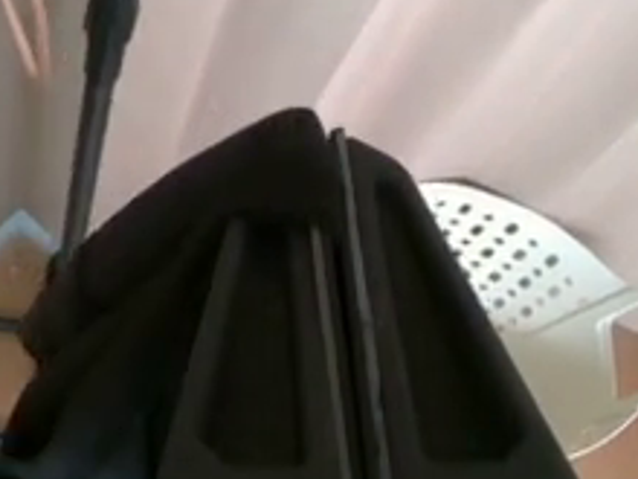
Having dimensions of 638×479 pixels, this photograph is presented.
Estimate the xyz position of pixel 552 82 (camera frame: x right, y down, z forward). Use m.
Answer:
(0.262, -0.178, 1.086)

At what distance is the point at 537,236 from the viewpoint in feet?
4.381

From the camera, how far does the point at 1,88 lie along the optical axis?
1.074 metres

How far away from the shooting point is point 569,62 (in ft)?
3.443

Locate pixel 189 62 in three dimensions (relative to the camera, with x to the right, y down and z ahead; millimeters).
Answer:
(-146, -201, 1067)

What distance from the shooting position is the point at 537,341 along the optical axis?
4.595ft

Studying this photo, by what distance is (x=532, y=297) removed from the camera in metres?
1.397

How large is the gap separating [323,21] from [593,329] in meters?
0.616

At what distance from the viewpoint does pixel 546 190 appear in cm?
128.2

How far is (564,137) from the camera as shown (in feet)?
3.868

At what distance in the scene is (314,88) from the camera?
1020mm

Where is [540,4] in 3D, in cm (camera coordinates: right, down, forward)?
(21.4, -22.8, 92.6)

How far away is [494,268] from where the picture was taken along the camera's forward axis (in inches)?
55.45
